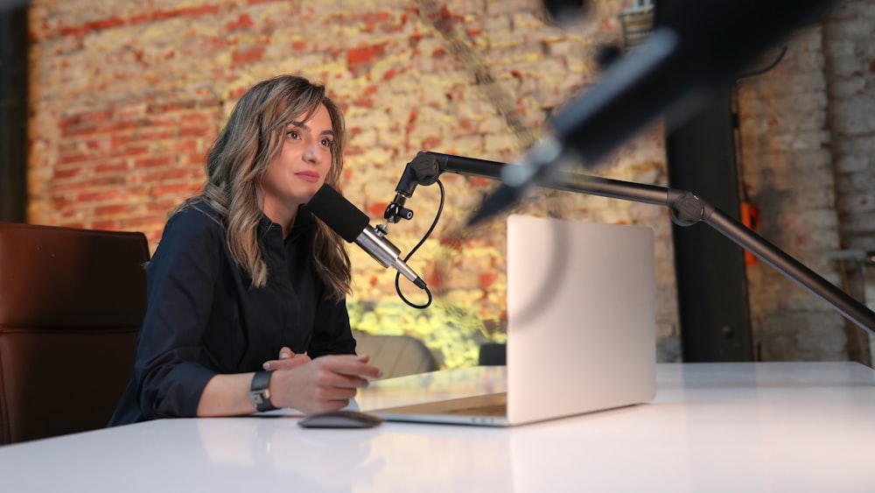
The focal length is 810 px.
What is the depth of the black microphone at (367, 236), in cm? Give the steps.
Edges: (315, 194), (427, 288)
Physical size across the line of sight ~ 16.4 cm
Size in pixels = sqrt((427 - 315)**2 + (288 - 194)**2) = 146 px
Distance = focal length * physical size / size in pixels = 810 * 16.4 / 146 = 91.0 cm
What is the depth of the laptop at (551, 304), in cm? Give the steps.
Edges: (357, 395), (655, 395)
Physical size across the line of sight ~ 27.9 cm
Size in pixels = 655 - 357 = 298 px
Distance = focal length * physical size / size in pixels = 810 * 27.9 / 298 = 75.8 cm
